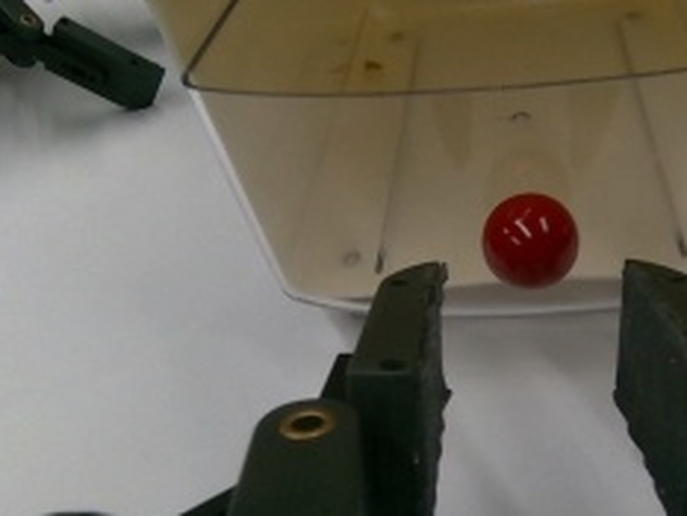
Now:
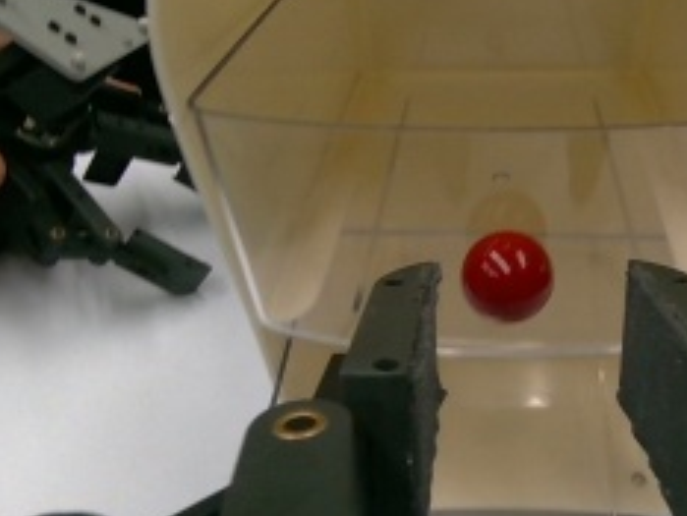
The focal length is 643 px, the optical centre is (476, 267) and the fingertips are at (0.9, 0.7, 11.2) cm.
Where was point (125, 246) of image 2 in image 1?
[49, 38]
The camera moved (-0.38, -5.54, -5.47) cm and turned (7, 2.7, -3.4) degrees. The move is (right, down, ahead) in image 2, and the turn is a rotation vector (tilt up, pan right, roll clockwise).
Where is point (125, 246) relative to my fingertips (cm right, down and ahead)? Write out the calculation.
Same point in image 1: (49, 38)
Lens distortion: small
Without the rotation = (49, 38) rotated by (-7, -2.7, 3.4) degrees = (33, 92)
Shift in y = 92 − 246 = -154 px
Pixels from centre = 92 − 267 = -175 px
Depth = (focal length × move down − pixels from centre × move ahead) ÷ shift = (643 × (-5.54) − (-175) × (-5.47)) ÷ (-154) = (-3562.22 − 957.25) ÷ (-154) = -4519.47 ÷ (-154) = 29.3 cm
Right of the camera ≈ -16.1 cm
Down from the camera ≈ -1.0 cm
From the fingertips = (right, down, depth) − fingertips = (-16.1, -1.0, 29.3) − (0.9, 0.7, 11.2) = (-17.0, -1.7, 18.1) cm
Between the fingers? no
